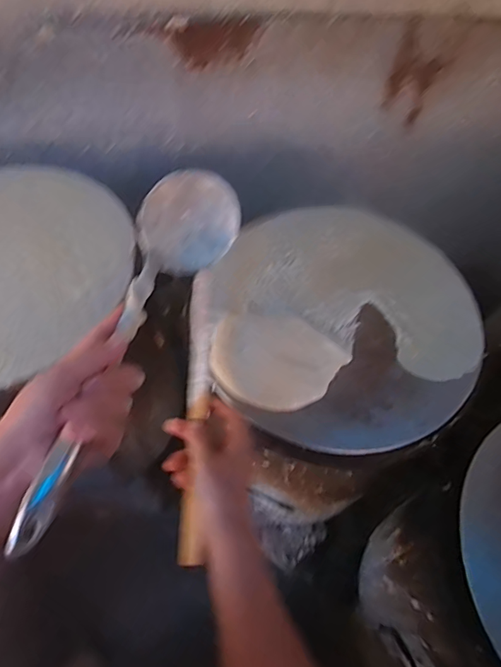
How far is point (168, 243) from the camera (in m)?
0.341
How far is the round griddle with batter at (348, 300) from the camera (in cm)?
63.2
